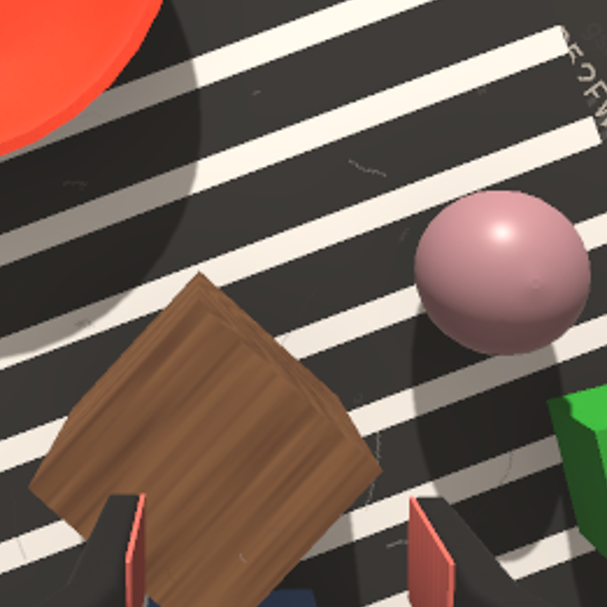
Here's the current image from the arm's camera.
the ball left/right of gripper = right
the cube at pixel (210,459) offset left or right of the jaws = 0.012 metres to the left
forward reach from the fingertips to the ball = 0.040 metres
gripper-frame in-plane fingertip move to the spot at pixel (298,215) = 0.013 metres to the right, 0.056 metres up
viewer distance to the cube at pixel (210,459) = 0.162 metres
